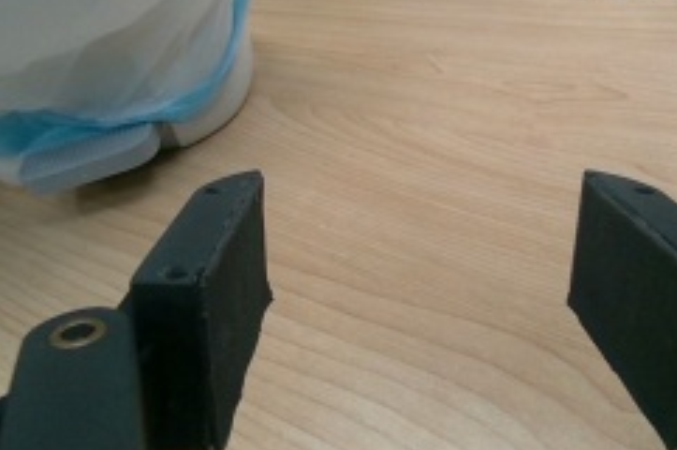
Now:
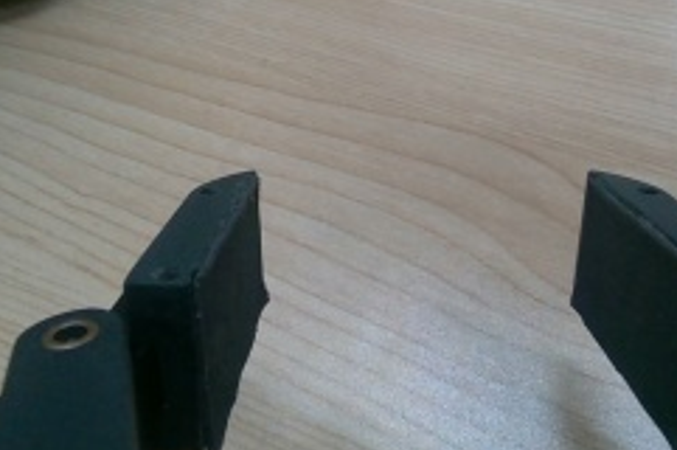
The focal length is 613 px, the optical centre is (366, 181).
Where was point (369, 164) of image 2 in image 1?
[422, 356]
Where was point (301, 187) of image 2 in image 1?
[367, 374]
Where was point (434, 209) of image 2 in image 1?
[476, 400]
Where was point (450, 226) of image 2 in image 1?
[490, 416]
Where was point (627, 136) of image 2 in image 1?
hidden
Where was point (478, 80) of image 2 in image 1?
[510, 281]
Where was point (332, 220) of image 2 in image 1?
[393, 406]
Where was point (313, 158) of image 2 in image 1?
[375, 348]
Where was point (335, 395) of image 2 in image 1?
out of view
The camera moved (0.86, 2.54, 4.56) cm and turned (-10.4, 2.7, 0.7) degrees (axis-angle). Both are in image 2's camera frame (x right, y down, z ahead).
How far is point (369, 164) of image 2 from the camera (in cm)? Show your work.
In image 1: (422, 356)
Lens distortion: small
Corrected for the turn = (422, 356) rotated by (10.4, -2.7, -0.7) degrees = (393, 240)
Parallax in y = 240 - 164 = 76 px
Pixels from centre = 240 - 181 = 59 px
Depth = (focal length * move down - pixels from centre * move ahead) / parallax = (613 * 2.54 - 59 * 4.56) / 76 = (1557.02 - 269.04) / 76 = 1287.98 / 76 = 16.9 cm
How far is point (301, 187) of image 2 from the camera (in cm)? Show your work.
In image 1: (367, 374)
Lens distortion: small
Corrected for the turn = (367, 374) rotated by (10.4, -2.7, -0.7) degrees = (340, 257)
Parallax in y = 257 - 187 = 70 px
Pixels from centre = 257 - 181 = 76 px
Depth = (focal length * move down - pixels from centre * move ahead) / parallax = (613 * 2.54 - 76 * 4.56) / 70 = (1557.02 - 346.56) / 70 = 1210.46 / 70 = 17.3 cm
